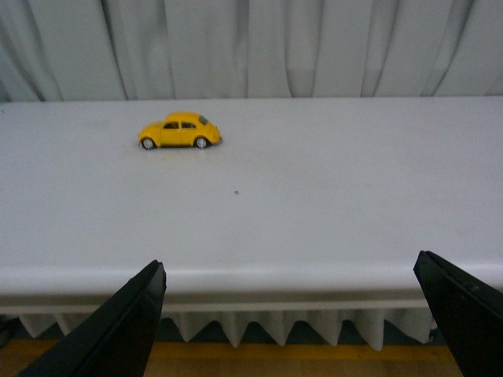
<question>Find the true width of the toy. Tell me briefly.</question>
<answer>The toy measures 2.0 inches across.</answer>
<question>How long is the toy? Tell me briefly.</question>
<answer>The overall length of the toy works out to 4.7 inches.</answer>
